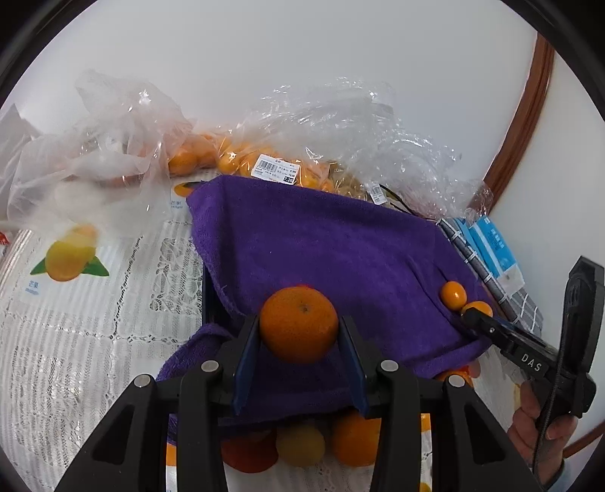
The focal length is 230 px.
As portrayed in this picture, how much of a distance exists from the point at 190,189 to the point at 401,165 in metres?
0.37

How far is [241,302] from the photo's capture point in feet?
0.52

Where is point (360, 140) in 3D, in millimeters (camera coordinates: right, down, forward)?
(104, -206, 344)

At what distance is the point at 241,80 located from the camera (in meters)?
0.27

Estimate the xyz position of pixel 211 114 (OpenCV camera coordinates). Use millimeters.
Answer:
(-135, -229, 290)

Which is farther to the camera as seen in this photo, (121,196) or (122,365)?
(121,196)

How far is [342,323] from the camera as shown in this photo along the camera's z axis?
0.352ft

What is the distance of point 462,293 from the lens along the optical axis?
0.733 ft

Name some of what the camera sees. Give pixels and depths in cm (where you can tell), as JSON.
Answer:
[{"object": "lace cloth", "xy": [76, 340]}, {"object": "round orange mandarin", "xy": [298, 323], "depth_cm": 10.3}, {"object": "purple towel", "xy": [324, 246], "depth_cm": 23.9}]

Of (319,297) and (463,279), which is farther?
(463,279)

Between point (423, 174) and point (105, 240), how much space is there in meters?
0.53

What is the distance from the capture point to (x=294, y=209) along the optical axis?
24.4 cm

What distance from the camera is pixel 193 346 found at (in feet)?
0.31

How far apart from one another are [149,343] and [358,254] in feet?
0.70

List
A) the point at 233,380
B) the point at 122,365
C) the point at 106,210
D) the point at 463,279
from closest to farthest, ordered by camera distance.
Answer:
the point at 233,380, the point at 122,365, the point at 106,210, the point at 463,279

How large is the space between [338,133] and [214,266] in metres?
0.31

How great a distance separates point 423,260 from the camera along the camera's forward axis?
0.913 feet

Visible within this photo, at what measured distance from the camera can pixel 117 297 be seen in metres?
0.13
